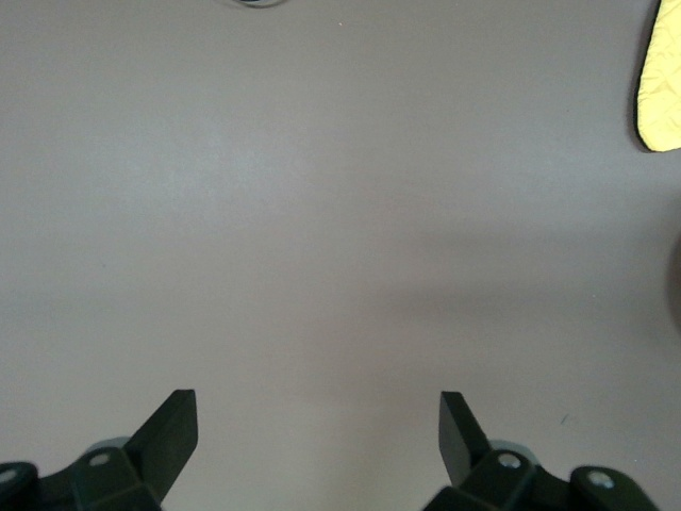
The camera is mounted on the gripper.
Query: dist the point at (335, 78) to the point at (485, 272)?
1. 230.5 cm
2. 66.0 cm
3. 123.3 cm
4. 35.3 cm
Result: 4. 35.3 cm
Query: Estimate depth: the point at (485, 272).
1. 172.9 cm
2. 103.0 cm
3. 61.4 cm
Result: 3. 61.4 cm
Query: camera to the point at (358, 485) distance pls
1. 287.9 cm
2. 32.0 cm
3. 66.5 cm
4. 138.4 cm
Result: 3. 66.5 cm
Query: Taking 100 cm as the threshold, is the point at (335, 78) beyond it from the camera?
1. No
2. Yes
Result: 1. No
